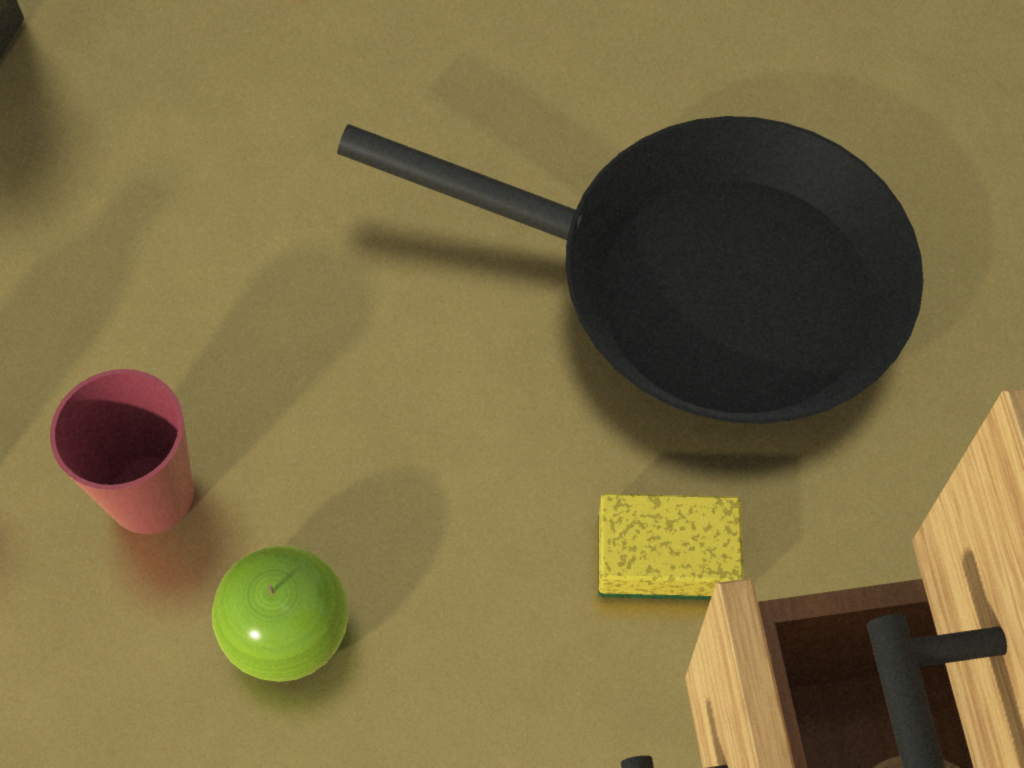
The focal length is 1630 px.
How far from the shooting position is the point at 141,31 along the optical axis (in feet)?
4.057

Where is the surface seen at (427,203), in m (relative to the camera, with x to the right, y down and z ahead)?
(-0.061, -0.130, 1.167)

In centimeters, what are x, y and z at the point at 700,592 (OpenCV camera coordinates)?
(11.8, 13.1, 102.0)

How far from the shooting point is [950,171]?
117.8 centimetres

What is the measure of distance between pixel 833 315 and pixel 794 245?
0.061 meters

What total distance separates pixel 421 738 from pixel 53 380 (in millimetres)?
354

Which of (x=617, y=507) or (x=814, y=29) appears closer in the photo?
(x=617, y=507)

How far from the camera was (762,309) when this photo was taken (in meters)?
1.122

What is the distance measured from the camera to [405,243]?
115.2 cm

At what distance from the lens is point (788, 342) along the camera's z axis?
1.111 m

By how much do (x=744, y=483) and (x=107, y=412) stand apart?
0.412 metres

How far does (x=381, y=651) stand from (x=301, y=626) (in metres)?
0.081

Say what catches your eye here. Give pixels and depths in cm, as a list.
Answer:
- sponge [668, 545]: 101.1 cm

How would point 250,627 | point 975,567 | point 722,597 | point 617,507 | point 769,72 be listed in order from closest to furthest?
1. point 975,567
2. point 722,597
3. point 250,627
4. point 617,507
5. point 769,72

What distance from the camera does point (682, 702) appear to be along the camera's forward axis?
100.3 centimetres

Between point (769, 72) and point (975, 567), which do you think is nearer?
point (975, 567)

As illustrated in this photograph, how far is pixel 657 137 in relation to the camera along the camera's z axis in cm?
113.9

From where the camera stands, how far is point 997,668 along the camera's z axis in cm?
45.3
